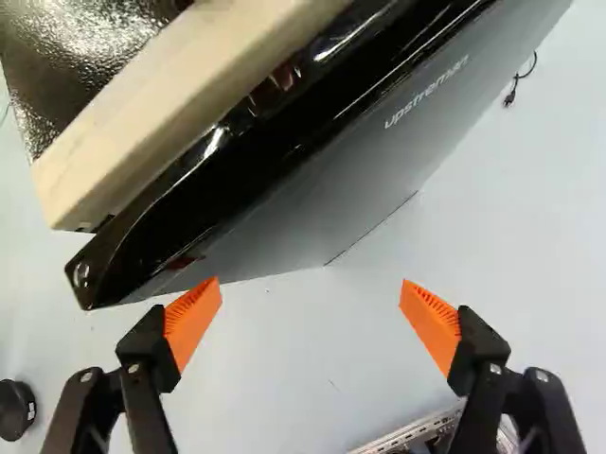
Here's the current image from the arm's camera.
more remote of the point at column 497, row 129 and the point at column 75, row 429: point at column 497, row 129
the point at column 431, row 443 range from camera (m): 0.693
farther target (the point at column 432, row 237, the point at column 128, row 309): point at column 128, row 309
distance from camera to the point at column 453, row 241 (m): 0.799
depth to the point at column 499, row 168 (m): 0.799
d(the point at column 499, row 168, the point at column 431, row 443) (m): 0.950
